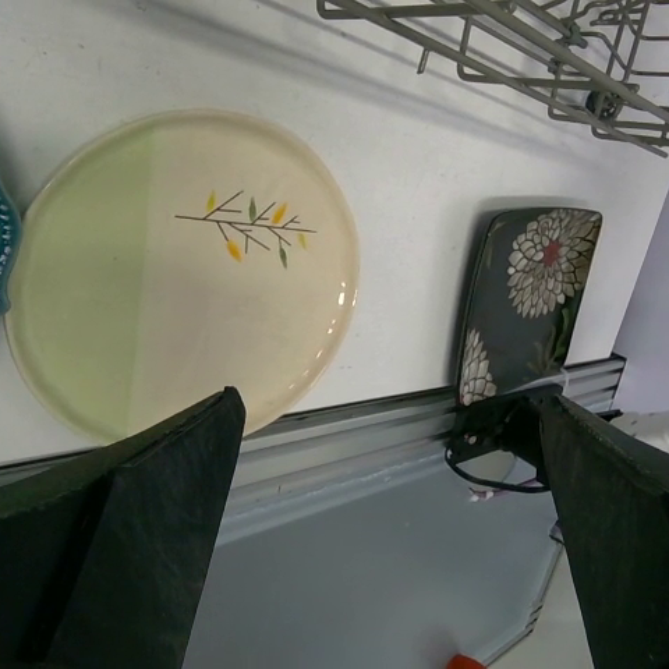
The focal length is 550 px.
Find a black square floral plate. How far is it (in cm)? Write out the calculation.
Location: (535, 251)
Opposite edges: (498, 393), (547, 208)
Apparent size = sqrt((547 - 498)^2 + (393 - 208)^2) = 191 px
Physical size ≈ 19.5 cm
Depth = focal length * physical size / apparent size = 550 * 19.5 / 191 = 56.2 cm
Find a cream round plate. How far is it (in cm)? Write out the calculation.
Location: (186, 268)
Opposite edges: (10, 284), (357, 263)
Apparent size = sqrt((357 - 10)^2 + (284 - 263)^2) = 348 px
Physical size ≈ 20.5 cm
Depth = focal length * physical size / apparent size = 550 * 20.5 / 348 = 32.4 cm
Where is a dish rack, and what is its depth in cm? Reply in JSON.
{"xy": [579, 31], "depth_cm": 43.7}
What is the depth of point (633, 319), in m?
0.822
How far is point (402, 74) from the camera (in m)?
0.370
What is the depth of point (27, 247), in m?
0.253
